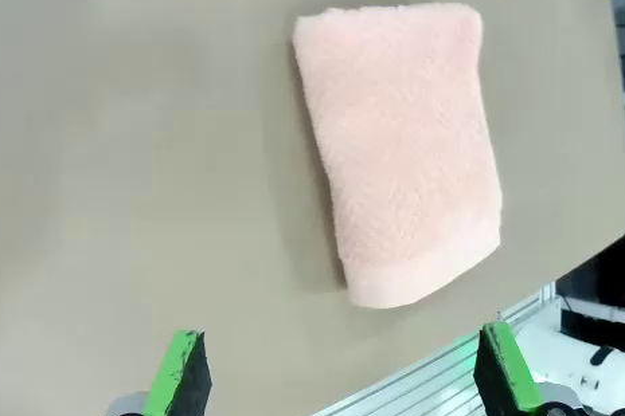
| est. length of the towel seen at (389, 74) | 25.1 centimeters |
